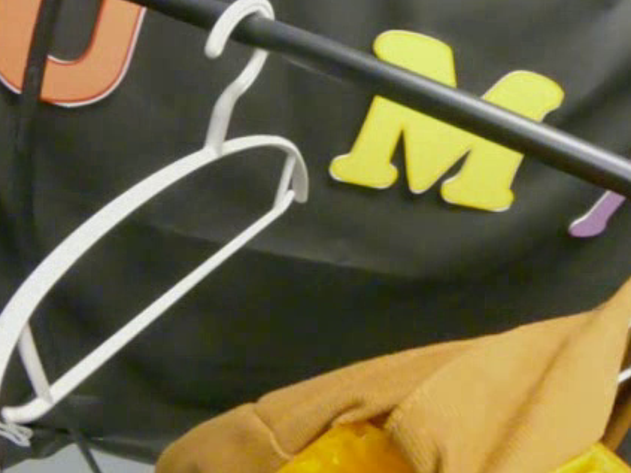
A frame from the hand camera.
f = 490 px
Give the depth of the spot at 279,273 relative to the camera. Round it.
Roughly 84 cm.
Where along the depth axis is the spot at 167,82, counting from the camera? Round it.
Roughly 63 cm.
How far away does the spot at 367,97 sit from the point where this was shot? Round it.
Roughly 69 cm.
